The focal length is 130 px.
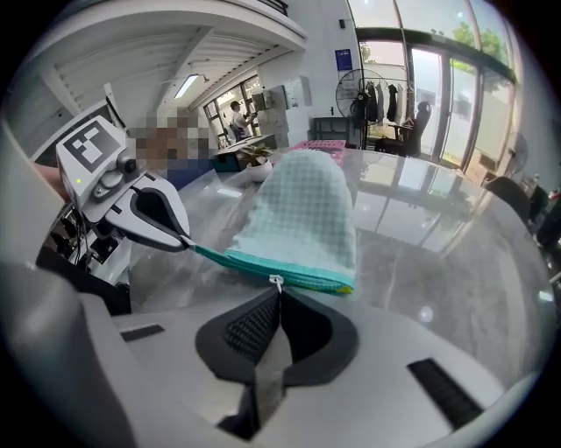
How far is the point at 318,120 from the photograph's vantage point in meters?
2.334

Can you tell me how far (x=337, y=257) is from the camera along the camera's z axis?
119 mm

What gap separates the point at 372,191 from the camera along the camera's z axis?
211 millimetres

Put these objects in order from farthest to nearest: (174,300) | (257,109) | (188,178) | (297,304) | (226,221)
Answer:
(257,109) > (188,178) > (226,221) > (174,300) > (297,304)

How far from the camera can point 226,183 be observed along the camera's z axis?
14.19 inches

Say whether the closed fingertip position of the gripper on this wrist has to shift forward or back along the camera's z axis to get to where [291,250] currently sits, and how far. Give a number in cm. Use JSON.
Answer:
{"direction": "forward", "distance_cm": 2.5}

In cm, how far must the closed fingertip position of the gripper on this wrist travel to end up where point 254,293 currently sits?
4.1

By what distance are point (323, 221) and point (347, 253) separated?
41 mm

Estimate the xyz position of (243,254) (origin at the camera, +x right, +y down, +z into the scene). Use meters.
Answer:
(-0.040, 0.037, 0.134)

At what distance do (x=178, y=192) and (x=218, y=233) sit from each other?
387 millimetres

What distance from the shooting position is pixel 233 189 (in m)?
0.316

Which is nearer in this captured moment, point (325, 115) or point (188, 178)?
point (188, 178)

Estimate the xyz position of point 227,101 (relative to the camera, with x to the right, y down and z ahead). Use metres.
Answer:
(-1.581, -3.475, 2.943)

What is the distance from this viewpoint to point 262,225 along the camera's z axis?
157 millimetres

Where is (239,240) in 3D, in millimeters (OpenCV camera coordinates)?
(-49, 24, 152)

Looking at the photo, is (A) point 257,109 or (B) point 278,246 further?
(A) point 257,109

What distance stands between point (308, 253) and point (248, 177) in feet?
0.985

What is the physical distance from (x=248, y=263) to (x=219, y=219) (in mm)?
146

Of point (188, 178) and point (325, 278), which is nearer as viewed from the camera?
point (325, 278)

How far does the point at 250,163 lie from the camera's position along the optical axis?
29.4cm

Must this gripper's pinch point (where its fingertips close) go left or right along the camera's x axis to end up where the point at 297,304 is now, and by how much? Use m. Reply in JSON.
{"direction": "right", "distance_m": 0.018}

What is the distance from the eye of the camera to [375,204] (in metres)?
0.186

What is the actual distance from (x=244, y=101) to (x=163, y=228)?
4.353 meters

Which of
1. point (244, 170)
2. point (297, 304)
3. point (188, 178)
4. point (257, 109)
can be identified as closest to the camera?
point (297, 304)

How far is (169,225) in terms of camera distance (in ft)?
0.454

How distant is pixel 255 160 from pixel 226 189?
113mm

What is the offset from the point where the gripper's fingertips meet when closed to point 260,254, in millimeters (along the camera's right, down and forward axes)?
(-14, -17, 27)
